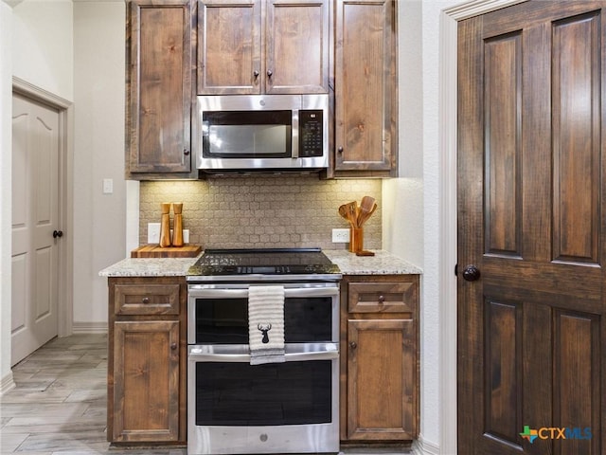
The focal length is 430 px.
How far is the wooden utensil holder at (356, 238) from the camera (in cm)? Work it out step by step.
Edges: (357, 226), (356, 254)
Physical span across the view ≈ 16.6 cm
Span in pixels = √((357 - 356)² + (254 - 226)²) = 28 px
Distance from the camera = focal length · physical span / span in pixels = 430 · 16.6 / 28 = 254.9 cm
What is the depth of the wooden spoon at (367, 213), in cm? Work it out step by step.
Edges: (368, 196), (361, 227)
Physical span across the view ≈ 19.1 cm
Span in pixels = √((368 - 361)² + (227 - 196)²) = 32 px
Distance from the camera = focal length · physical span / span in pixels = 430 · 19.1 / 32 = 256.7 cm
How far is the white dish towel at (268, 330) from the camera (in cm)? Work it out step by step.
Edges: (266, 285), (266, 363)
Physical span across the view ≈ 36.3 cm
Span in pixels = 363 - 285 = 78 px
Distance from the camera = focal length · physical span / span in pixels = 430 · 36.3 / 78 = 200.1 cm
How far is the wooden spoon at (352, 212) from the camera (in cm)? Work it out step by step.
Edges: (352, 201), (353, 227)
Physical span across the view ≈ 15.5 cm
Span in pixels = √((353 - 352)² + (227 - 201)²) = 26 px
Distance from the camera = focal length · physical span / span in pixels = 430 · 15.5 / 26 = 256.3 cm
